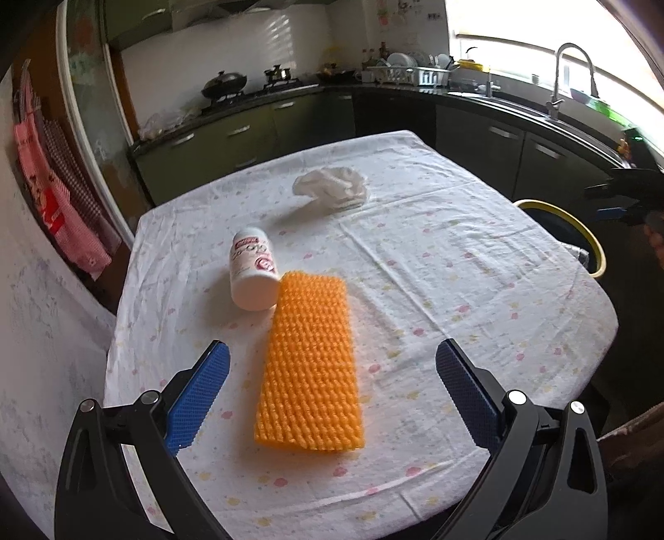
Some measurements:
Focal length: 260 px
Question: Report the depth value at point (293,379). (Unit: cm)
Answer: It's roughly 15.4 cm from the lens.

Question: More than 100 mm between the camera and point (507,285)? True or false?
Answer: True.

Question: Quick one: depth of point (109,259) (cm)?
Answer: The depth is 75.1 cm.

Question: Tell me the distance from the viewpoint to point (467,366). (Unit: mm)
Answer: Around 81 mm.

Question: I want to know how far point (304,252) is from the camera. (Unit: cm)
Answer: Its depth is about 28.2 cm.

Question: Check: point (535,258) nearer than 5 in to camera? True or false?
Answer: False.

